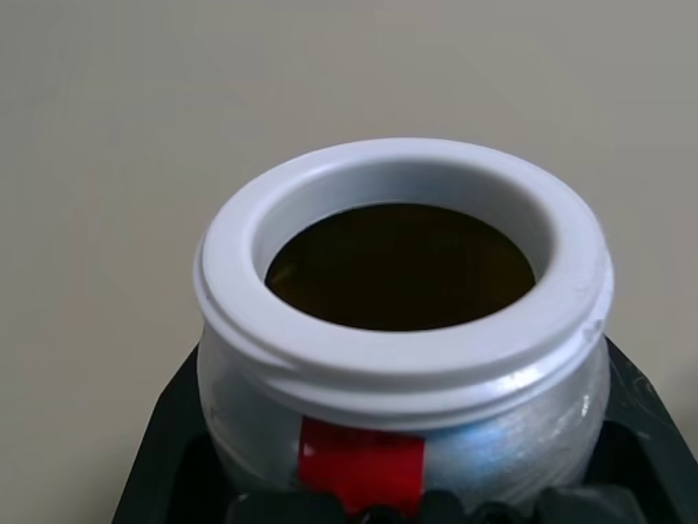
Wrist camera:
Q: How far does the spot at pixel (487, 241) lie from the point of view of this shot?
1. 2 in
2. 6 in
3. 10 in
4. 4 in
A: 4
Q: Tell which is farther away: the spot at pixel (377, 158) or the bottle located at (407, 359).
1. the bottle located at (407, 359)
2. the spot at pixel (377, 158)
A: 2
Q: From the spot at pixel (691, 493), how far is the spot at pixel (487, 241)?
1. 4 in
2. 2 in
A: 2
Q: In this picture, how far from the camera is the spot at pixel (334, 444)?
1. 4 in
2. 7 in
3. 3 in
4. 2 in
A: 3
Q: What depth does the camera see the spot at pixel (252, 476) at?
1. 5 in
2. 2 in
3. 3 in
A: 3
